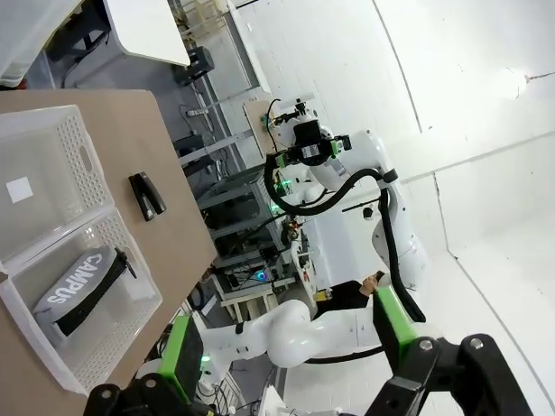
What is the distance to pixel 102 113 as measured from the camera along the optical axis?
2.188ft

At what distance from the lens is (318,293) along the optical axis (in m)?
2.652

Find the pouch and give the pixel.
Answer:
(82,281)

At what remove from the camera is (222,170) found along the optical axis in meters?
3.474

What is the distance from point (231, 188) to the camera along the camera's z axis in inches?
103.90

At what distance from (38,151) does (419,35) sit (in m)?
4.093

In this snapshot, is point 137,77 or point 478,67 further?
point 478,67

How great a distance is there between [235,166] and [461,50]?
10.553ft

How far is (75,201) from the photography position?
21.77 inches

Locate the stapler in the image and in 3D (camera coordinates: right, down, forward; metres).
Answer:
(146, 195), at (-0.302, -0.030, 0.717)

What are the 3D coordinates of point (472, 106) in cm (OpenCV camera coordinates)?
(248.9, -129.9, 353.7)

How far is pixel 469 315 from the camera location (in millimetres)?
2901

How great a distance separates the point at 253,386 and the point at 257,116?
233.1 cm

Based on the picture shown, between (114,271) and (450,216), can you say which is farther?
(450,216)

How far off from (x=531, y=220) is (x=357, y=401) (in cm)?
370.0

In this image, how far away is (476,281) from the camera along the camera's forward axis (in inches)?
131.88

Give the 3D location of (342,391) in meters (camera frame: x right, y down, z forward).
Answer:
(0.612, 1.692, 2.670)

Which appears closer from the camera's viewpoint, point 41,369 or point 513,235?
point 41,369

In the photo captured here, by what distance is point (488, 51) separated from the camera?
323.3cm
